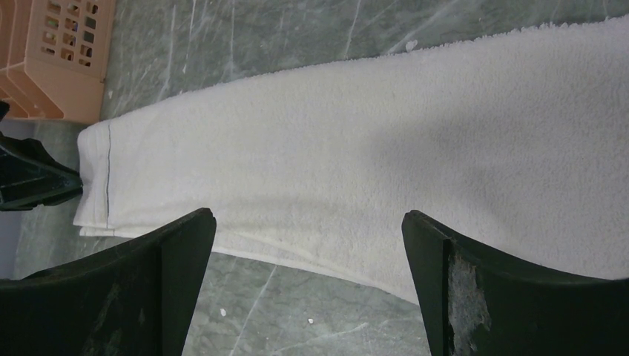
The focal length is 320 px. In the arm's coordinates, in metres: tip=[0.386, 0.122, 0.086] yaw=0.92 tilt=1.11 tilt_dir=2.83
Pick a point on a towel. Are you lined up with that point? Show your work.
Towel: pixel (468, 131)
Going straight down, the gripper lands at: (378, 218)
Error right in the picture ~ 0.058 m
Error up in the picture ~ 0.051 m
Picture right, in the arm's axes = (cos(yaw), sin(yaw)) = (cos(0.92), sin(0.92)) = (0.606, 0.796)
Picture up, in the arm's axes = (-sin(yaw), cos(yaw)) = (-0.796, 0.606)
Move = error right * picture right + error up * picture up = 0.058 * (0.606, 0.796) + 0.051 * (-0.796, 0.606) = (-0.005, 0.077) m
Target = tip + move = (0.386, 0.122) + (-0.005, 0.077) = (0.381, 0.199) m
Length of the move = sqrt((-0.005)**2 + 0.077**2) = 0.077 m
Lined up (within 0.02 m)? 0.077 >= 0.02, so no
